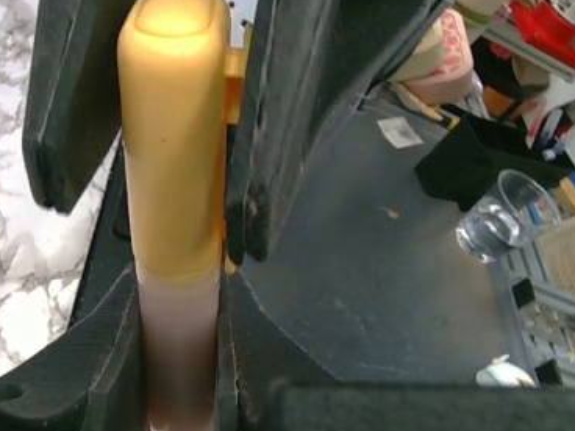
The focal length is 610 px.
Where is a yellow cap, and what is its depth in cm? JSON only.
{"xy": [175, 32], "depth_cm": 7.6}
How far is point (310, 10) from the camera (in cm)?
7.4
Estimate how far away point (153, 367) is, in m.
0.113
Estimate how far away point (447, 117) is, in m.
0.955
